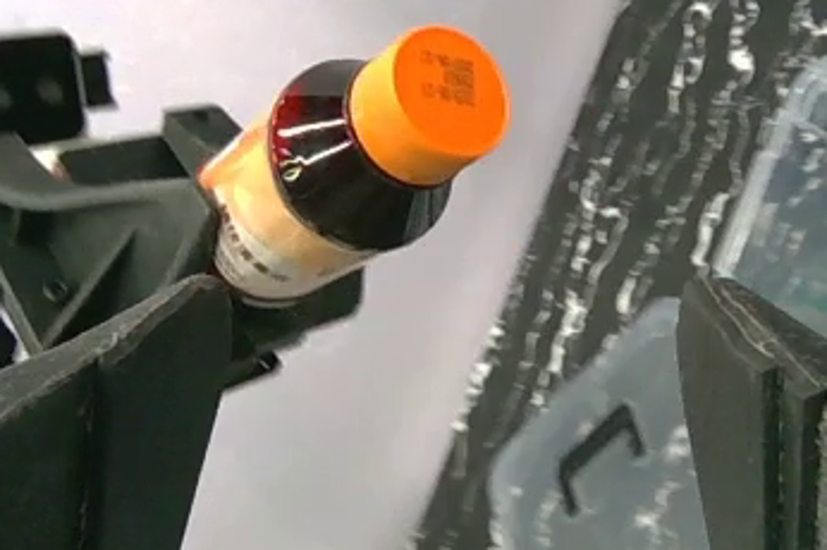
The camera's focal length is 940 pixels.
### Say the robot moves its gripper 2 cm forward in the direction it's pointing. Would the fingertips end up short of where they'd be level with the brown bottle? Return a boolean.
true

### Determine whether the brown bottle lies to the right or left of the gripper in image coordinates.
left

